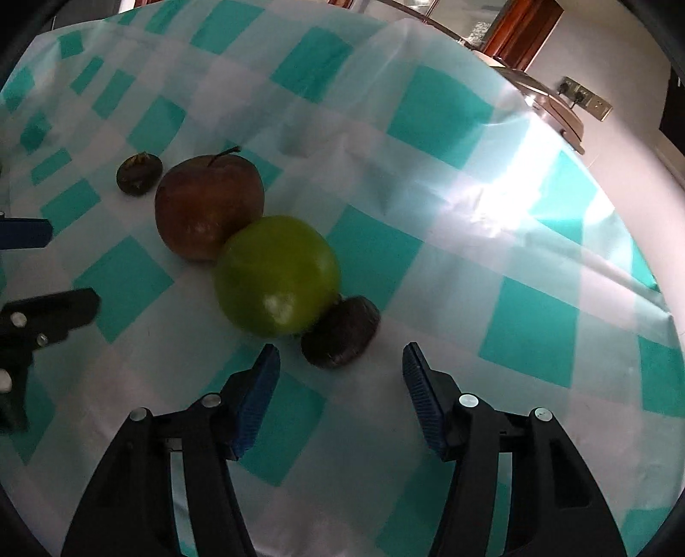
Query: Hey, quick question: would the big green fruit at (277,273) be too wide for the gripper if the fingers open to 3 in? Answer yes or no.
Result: no
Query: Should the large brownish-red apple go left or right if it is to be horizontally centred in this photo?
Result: right
